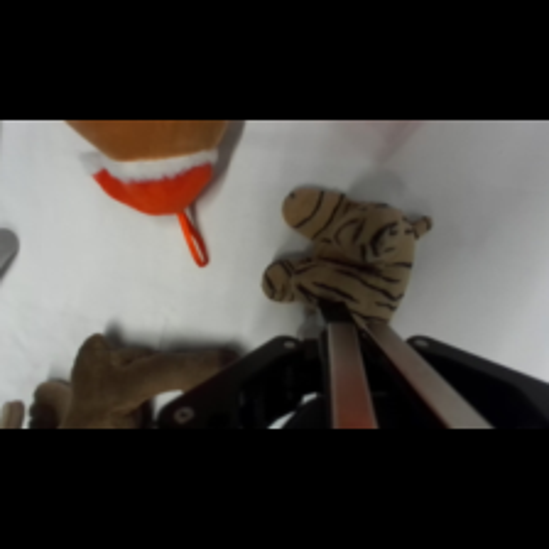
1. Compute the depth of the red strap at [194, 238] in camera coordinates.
20.8 cm
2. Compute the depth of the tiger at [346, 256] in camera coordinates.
17.8 cm
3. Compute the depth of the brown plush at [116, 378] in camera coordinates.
20.1 cm
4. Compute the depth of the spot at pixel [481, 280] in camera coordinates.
21.2 cm
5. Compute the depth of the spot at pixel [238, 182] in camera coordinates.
20.3 cm
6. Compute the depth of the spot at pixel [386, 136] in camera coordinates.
19.1 cm
